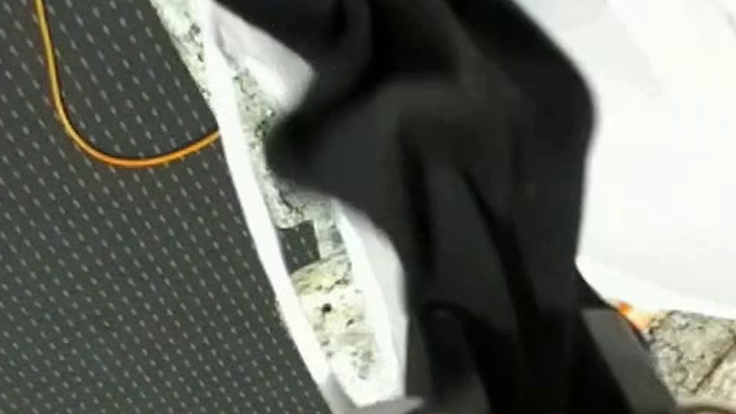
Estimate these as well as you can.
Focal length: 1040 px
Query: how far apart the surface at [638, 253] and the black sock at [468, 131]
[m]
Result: 0.13m.
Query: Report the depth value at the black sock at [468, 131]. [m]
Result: 0.15m.
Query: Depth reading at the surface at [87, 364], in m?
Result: 1.62m.
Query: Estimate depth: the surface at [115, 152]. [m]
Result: 1.45m.
